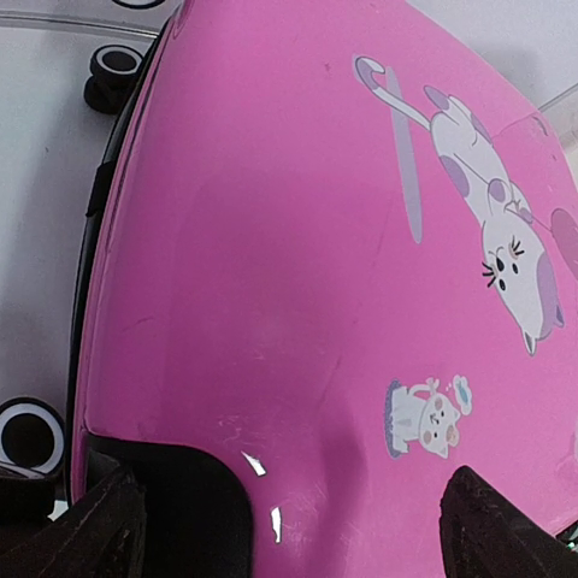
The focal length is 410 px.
Where should a robot be, left or right of the wheels at column 25, row 434, to push it away from the side edge of the picture it's nearest? Answer: Left.
If a perception system reported the wheels at column 25, row 434's side relative to the gripper in the camera view without error, which side would it report, right or left? Answer: Left.
If this photo were converted to a disparity image with closer points shown lighter, which would be lighter, the smaller animal sticker at column 426, row 417 or the wheels at column 25, row 434? Answer: The smaller animal sticker.
